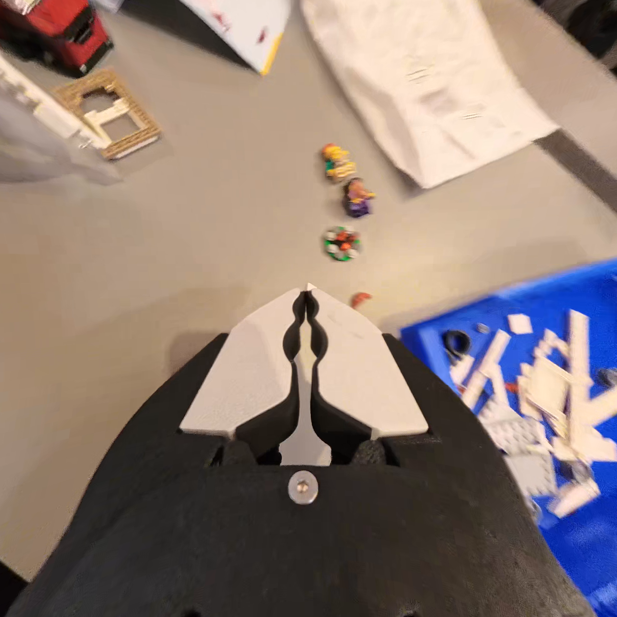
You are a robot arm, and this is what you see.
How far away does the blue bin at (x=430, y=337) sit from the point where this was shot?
Approximately 177 mm.

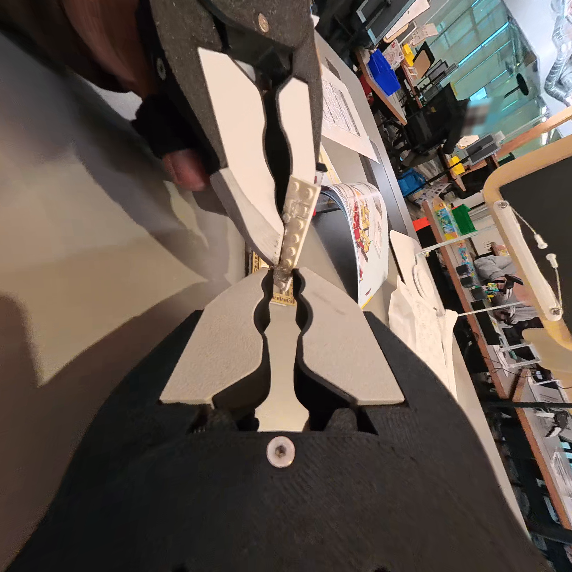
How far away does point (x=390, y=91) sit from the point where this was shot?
Approximately 2051 mm.

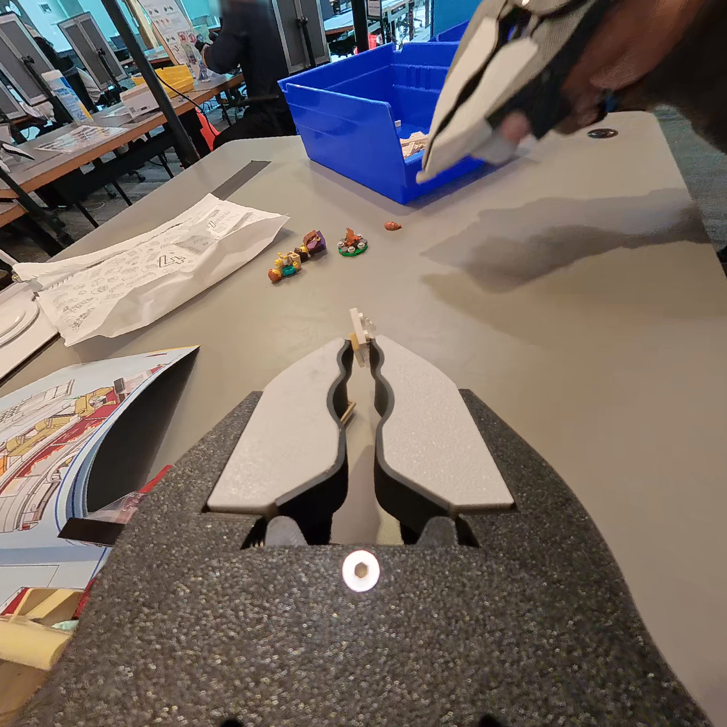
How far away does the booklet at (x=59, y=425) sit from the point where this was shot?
Approximately 186 mm.

